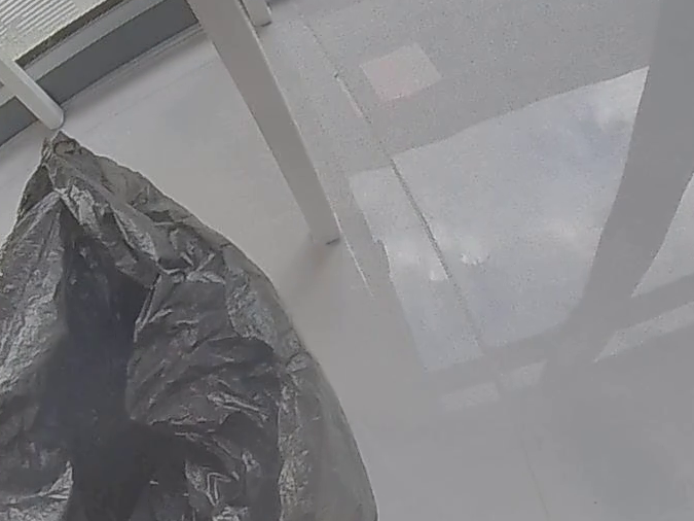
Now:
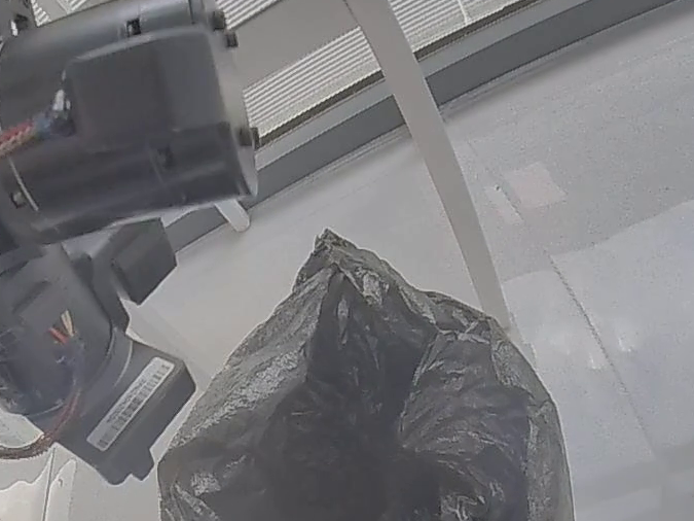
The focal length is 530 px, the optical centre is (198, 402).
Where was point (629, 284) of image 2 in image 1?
[482, 190]
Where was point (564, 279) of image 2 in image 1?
[408, 181]
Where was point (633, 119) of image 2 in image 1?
[503, 1]
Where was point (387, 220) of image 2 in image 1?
[214, 109]
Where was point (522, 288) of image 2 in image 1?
[359, 191]
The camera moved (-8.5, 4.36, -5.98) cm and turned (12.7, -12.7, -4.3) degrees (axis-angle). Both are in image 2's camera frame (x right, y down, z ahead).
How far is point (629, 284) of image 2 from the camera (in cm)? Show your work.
Match in image 1: (482, 190)
Lens distortion: too large to triangulate
Estimated depth ~ 44.1 cm
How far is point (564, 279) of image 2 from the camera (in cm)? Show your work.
Match in image 1: (408, 181)
Lens distortion: too large to triangulate
Estimated depth ~ 49.3 cm
